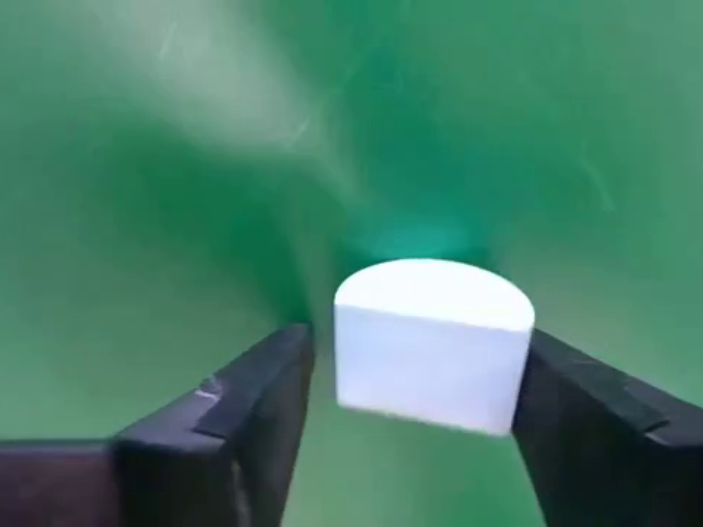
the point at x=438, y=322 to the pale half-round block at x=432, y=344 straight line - 0.2in
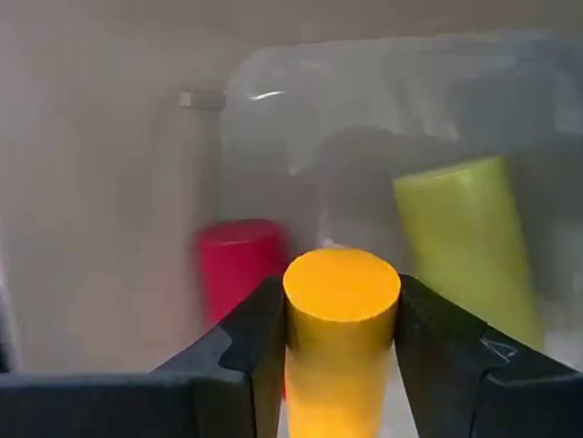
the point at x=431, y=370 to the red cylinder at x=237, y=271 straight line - 2.7in
